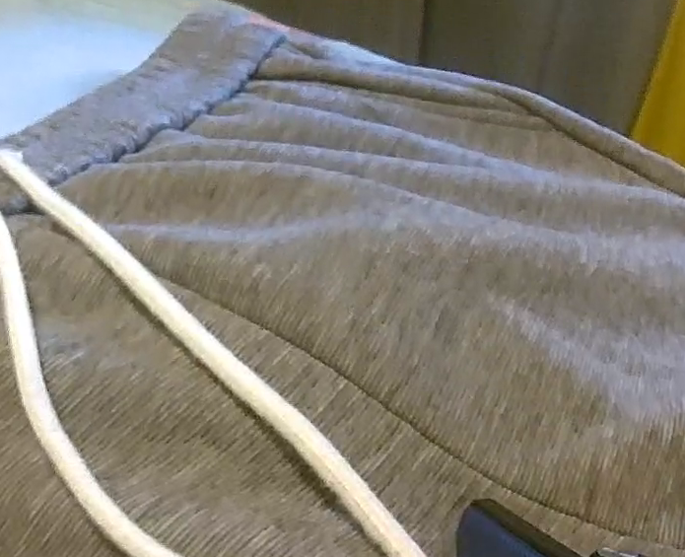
I'm trying to figure out if the spot at (80, 467) or the spot at (466, 263) is closer to the camera. Which?
The spot at (80, 467) is nearer.
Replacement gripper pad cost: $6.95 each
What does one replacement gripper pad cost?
One replacement gripper pad costs $6.95.
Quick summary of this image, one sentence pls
It's a close-up of a drawstring garment, likely shorts or sweatpants, in heathered grey-brown fabric.
Which sits further from the lens, the white drawstring at (39, 392) or the spot at (136, 327)?
My answer is the spot at (136, 327).
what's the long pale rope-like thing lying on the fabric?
A drawstring cord
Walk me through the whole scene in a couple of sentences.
A heathered grey-brown garment with a gathered waistband fills most of the view, with two pale cords running down its left side. A dark object pokes in at the bottom edge, and there's something yellow at the upper right. The top left is a bright, pale area.
